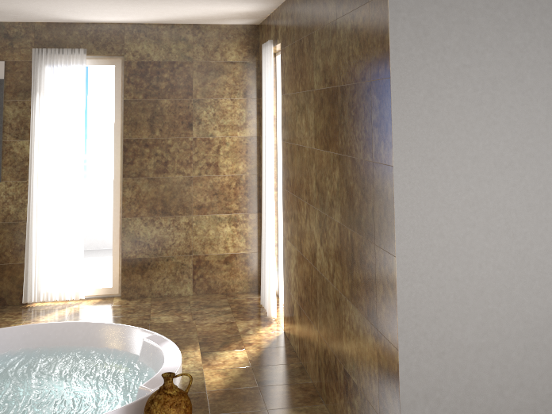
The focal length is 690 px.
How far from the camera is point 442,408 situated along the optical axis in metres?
2.96

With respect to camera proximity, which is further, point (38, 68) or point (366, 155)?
point (38, 68)

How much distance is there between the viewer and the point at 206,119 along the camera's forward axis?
644 cm

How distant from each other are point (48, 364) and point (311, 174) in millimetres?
2060

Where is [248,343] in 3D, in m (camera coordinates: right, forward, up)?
(-0.20, 5.32, -0.94)

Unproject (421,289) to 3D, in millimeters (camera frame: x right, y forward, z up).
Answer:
(582, 2890, -315)

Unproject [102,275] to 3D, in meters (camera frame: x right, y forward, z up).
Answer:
(-1.81, 7.58, -0.69)

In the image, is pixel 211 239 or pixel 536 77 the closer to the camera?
pixel 536 77

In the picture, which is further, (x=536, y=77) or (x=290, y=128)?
(x=290, y=128)

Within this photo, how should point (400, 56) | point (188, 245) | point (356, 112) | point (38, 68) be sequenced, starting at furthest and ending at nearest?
point (188, 245) → point (38, 68) → point (356, 112) → point (400, 56)

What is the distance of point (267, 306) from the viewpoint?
5.86 m

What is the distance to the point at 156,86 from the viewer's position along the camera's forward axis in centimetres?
633

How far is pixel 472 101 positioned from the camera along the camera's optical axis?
2832mm

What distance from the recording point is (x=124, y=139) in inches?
250

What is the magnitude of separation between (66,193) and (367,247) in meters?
3.83

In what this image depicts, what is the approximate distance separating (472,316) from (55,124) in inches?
175

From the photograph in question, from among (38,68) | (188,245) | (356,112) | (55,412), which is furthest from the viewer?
(188,245)

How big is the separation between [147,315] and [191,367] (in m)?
1.64

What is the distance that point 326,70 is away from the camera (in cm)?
383

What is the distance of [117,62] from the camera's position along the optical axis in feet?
20.8

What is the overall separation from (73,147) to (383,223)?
403cm

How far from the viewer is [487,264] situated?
293cm

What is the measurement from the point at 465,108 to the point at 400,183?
419 millimetres
